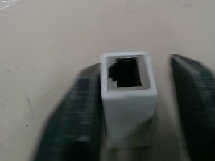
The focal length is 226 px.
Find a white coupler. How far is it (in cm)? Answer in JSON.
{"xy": [128, 94], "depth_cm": 8.0}
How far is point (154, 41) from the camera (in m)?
0.137
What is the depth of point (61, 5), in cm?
17.5
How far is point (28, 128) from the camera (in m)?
0.096
